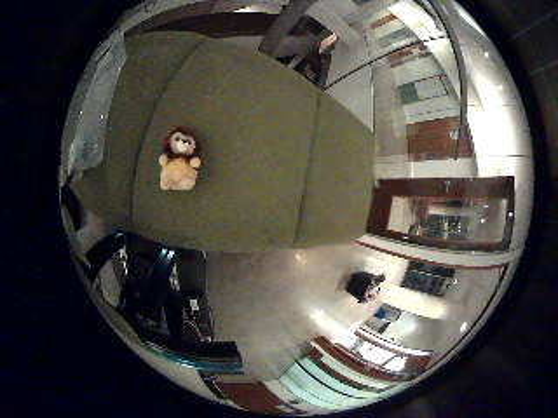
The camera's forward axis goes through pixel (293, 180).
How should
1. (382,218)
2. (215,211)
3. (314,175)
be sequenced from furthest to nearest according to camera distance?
(382,218), (314,175), (215,211)

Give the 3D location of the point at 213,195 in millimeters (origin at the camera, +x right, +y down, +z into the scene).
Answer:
(-233, 52, 327)

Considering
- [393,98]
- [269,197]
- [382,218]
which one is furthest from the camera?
[393,98]

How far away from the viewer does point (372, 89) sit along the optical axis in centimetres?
201.4

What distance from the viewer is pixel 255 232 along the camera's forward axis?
394mm

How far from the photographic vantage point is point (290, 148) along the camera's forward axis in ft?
1.519

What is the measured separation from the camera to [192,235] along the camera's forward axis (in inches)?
11.37

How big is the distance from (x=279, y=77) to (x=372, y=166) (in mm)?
766

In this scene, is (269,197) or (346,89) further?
(346,89)

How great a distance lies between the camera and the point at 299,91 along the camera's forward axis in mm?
483

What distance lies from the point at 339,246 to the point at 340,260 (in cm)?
22.6

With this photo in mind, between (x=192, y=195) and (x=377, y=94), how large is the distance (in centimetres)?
305.2

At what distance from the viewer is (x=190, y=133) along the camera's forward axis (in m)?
0.287

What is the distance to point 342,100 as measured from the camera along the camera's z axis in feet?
8.883

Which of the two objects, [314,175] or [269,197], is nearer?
[269,197]

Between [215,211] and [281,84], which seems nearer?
[215,211]

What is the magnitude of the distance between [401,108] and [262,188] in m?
2.684

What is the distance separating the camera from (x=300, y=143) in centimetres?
48.7

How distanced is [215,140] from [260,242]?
1.164 feet

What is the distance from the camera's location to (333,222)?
1.954ft

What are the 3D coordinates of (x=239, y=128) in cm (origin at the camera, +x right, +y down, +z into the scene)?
(-17.2, -15.1, 36.4)

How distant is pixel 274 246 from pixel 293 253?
682mm

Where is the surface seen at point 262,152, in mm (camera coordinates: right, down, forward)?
(-108, -80, 407)
